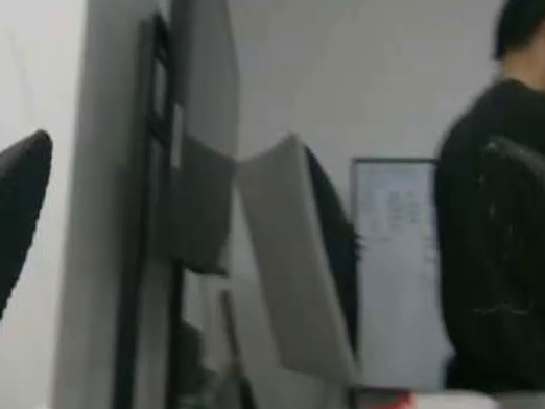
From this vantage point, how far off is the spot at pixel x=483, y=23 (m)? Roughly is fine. 3.34 meters
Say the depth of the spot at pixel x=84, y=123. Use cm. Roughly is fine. 98 centimeters
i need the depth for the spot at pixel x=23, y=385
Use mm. 886 millimeters
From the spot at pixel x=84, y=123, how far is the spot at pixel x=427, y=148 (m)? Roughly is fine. 2.63 meters
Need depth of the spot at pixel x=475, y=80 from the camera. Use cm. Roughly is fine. 330 centimeters
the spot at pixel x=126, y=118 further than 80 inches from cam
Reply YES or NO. NO
